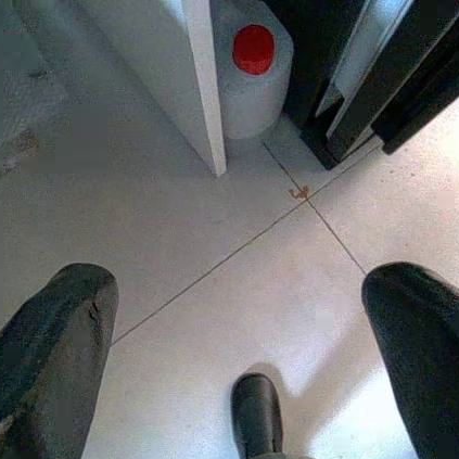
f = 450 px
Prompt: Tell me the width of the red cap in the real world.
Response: 41 mm

